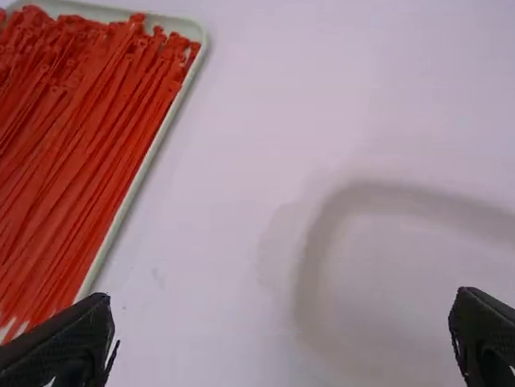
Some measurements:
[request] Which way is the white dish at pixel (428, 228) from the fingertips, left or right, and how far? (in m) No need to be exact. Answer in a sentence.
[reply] Lining my fingers up with the white dish at pixel (428, 228) takes a sideways move of 0.11 meters to the right.
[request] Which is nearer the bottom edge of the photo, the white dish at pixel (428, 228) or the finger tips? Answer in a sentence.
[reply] The finger tips are nearer the bottom of the photo than the white dish at pixel (428, 228).
